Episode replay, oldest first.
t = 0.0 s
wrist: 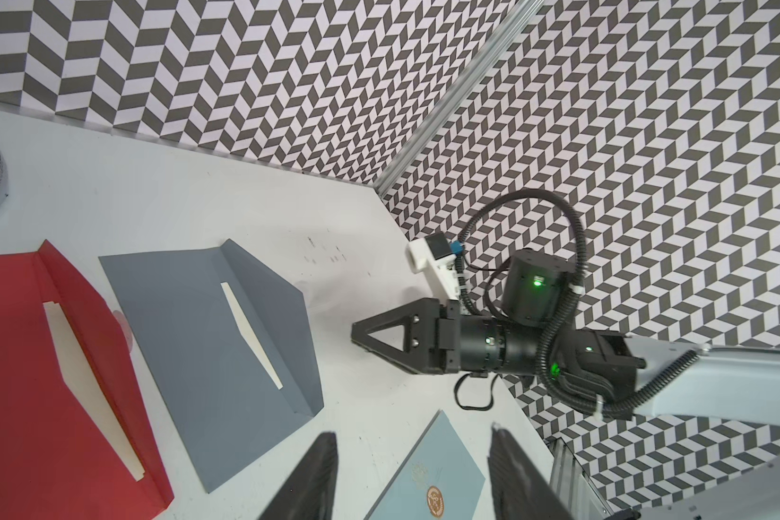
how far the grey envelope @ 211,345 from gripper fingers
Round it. Approximately 30 cm.
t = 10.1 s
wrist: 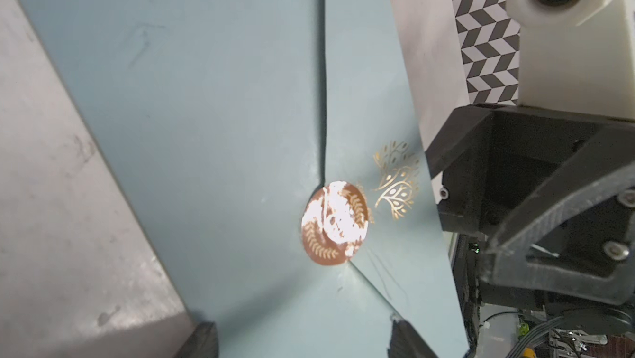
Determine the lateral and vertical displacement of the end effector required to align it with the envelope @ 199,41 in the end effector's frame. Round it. 2 cm left and 7 cm up.
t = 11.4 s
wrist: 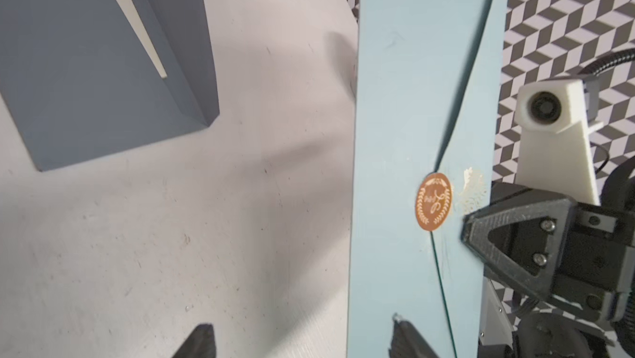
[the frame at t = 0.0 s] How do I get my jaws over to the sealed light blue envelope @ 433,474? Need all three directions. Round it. Move 4 cm right, 33 cm down and 18 cm forward.
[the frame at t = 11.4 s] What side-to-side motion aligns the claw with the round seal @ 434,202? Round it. Should be 8 cm right.
